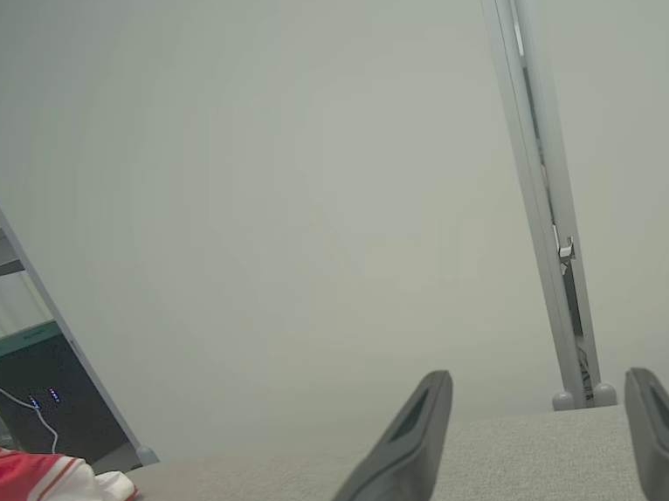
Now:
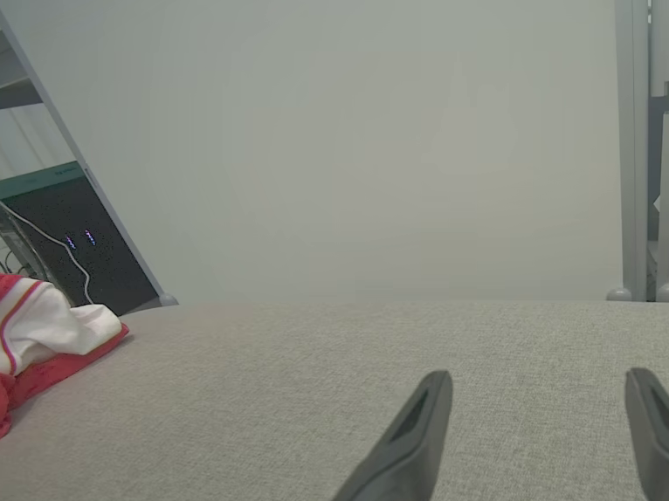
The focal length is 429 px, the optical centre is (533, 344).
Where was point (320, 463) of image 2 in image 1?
out of view
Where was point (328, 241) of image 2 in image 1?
[303, 381]
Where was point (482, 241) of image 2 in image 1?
[441, 366]
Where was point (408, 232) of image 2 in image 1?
[375, 366]
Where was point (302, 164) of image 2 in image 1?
[279, 320]
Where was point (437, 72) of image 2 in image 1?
[391, 243]
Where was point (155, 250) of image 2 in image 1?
[133, 406]
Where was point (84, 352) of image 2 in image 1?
out of view
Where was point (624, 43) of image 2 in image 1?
[533, 213]
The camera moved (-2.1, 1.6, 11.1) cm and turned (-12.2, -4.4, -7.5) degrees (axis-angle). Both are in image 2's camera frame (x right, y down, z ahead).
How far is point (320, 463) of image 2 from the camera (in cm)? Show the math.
Same point in image 1: out of view, so can't triangulate
Depth by eye ≈ 21.6 cm
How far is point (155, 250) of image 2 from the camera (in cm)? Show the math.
Same point in image 1: (133, 406)
Lens distortion: too large to triangulate
Depth by eye ≈ 83.2 cm
